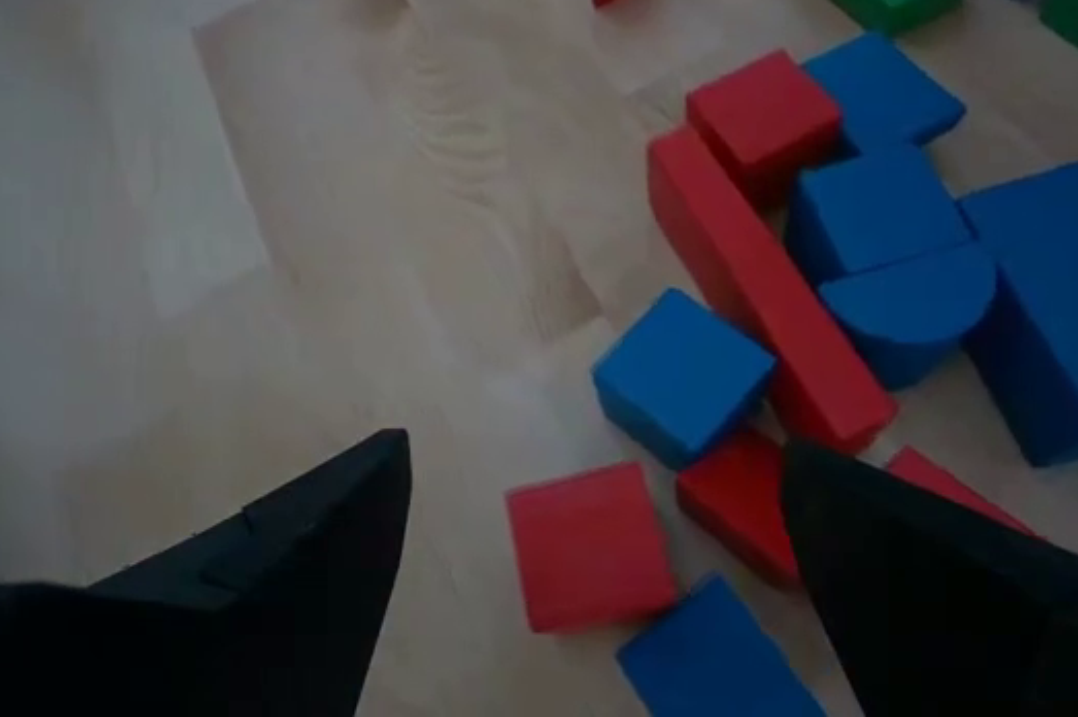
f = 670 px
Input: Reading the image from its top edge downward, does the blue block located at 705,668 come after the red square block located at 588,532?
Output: yes
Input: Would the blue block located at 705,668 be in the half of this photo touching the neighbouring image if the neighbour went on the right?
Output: yes
